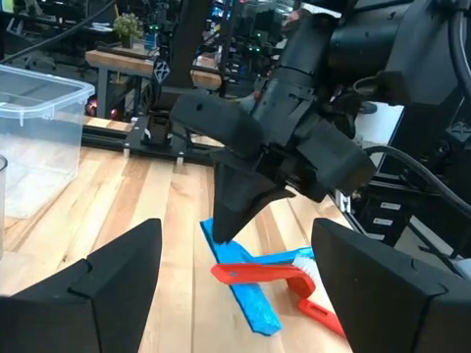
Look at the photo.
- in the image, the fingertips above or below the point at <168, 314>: above
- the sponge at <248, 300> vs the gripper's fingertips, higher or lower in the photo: lower
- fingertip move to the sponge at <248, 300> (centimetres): right by 3.1, down by 18.3, forward by 17.9
